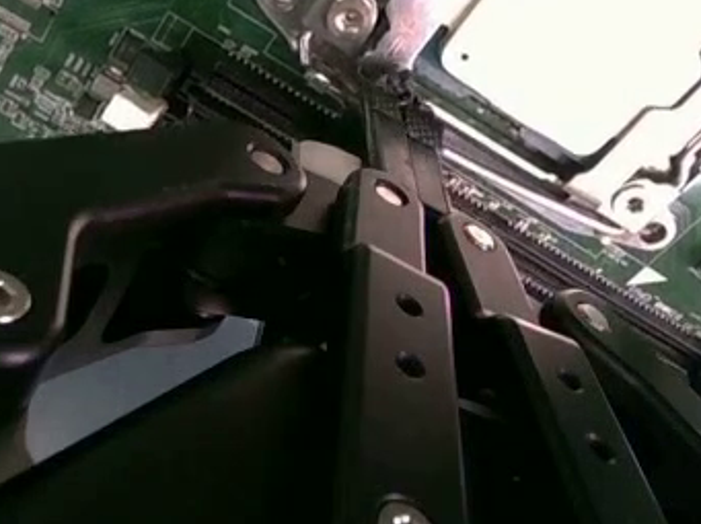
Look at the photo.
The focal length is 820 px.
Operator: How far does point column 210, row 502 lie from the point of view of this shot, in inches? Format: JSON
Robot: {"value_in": 2.8}
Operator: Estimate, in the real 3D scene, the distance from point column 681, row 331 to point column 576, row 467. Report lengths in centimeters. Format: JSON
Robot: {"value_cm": 12.3}
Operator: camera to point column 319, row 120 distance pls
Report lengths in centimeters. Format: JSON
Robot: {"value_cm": 16.2}
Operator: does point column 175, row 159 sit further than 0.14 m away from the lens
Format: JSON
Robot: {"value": false}
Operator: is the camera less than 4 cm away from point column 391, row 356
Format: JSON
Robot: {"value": false}
